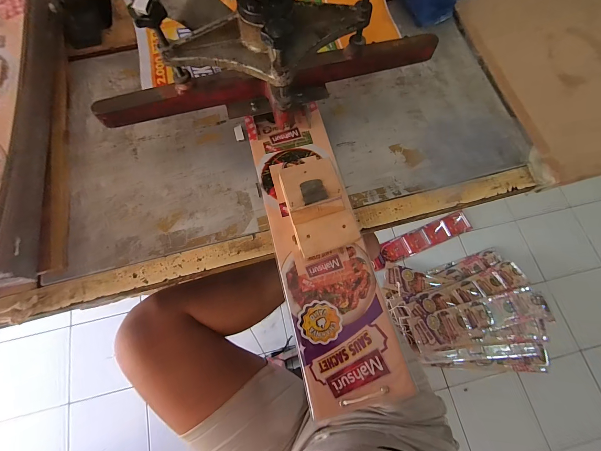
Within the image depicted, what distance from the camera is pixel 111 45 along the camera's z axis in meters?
0.52

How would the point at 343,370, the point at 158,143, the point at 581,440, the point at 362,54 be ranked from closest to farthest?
the point at 343,370 → the point at 362,54 → the point at 158,143 → the point at 581,440

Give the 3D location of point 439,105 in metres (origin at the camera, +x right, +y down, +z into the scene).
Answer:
(0.238, -0.206, 0.471)

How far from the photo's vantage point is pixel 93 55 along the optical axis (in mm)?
504

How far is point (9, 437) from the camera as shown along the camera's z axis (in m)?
1.16

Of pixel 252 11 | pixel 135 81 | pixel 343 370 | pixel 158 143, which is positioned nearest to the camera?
pixel 252 11

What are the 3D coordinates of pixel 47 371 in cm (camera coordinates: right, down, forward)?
(-117.7, 67.8, 127.9)

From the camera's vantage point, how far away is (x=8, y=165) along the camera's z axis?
367 millimetres

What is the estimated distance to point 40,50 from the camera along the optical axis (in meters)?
0.45

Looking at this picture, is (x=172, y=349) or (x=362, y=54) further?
(x=172, y=349)

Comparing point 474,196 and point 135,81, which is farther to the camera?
point 135,81

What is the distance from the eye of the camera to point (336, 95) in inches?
18.72

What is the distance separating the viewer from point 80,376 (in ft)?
4.02

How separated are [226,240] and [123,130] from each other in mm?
266

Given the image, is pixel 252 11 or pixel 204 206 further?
pixel 204 206

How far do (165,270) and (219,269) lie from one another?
0.07 m

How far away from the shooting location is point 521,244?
4.530 ft

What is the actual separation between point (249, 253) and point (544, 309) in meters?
1.35

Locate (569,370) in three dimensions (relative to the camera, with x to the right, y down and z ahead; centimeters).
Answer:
(113.3, 61.0, 115.6)

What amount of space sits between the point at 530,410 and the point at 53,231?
67.13 inches

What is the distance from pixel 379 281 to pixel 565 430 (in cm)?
93.9

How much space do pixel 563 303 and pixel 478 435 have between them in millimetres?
712

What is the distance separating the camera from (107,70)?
49.3 centimetres
